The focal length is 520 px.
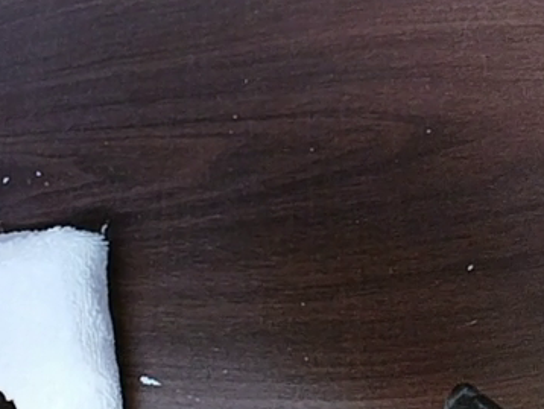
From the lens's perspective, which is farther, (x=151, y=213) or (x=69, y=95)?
(x=69, y=95)

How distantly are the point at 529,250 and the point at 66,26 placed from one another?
0.246 meters

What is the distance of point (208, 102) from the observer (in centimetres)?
22.0

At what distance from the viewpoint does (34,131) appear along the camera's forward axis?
0.238m

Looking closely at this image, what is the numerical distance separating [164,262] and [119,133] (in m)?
0.064

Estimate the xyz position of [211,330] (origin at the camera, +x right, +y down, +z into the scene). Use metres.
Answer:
(-0.023, 0.050, 0.201)

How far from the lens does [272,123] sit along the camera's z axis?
0.696 feet

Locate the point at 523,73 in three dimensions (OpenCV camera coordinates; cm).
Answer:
(10.6, -5.1, 19.3)

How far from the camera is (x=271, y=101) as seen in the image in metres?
0.214

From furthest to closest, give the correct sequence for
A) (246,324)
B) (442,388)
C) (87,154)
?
(87,154), (246,324), (442,388)

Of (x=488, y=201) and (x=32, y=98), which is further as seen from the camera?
(x=32, y=98)

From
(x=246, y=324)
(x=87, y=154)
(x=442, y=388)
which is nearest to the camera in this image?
(x=442, y=388)

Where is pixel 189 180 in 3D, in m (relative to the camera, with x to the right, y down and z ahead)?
(-0.035, -0.010, 0.215)

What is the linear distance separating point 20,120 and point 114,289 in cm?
10.5

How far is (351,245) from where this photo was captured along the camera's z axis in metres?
0.196

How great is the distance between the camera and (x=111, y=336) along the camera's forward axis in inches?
7.89

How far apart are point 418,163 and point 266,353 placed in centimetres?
9.4

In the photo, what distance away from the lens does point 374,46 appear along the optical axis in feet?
0.684

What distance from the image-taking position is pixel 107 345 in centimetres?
19.6

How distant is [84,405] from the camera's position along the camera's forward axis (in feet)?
0.622

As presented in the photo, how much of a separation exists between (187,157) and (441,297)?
0.388 ft

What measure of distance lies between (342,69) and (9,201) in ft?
0.562
